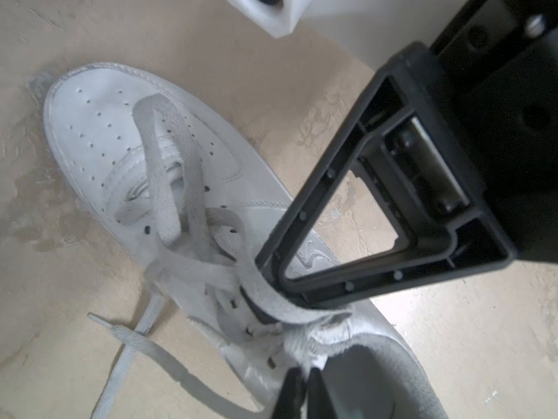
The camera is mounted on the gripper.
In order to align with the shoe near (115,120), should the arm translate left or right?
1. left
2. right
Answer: 1
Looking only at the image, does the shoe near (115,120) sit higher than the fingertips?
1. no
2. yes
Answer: 2
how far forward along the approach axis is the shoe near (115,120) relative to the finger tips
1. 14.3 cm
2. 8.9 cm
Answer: 2
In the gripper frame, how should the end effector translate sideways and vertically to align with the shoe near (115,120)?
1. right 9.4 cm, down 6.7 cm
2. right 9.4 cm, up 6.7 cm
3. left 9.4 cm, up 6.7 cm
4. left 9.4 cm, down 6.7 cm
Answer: 3
